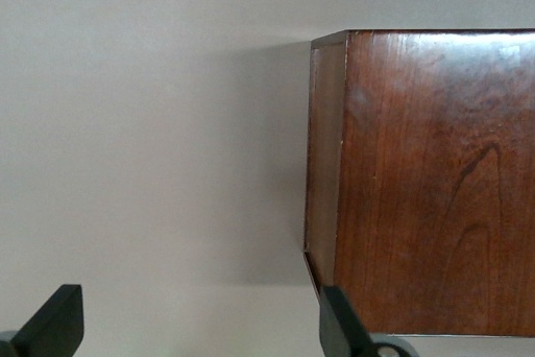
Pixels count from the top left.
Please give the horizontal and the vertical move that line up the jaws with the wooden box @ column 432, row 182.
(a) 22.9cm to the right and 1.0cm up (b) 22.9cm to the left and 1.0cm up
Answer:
(a)
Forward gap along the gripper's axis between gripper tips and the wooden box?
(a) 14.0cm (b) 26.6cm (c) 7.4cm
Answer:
(b)
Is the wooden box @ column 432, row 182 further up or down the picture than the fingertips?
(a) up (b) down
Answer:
(a)
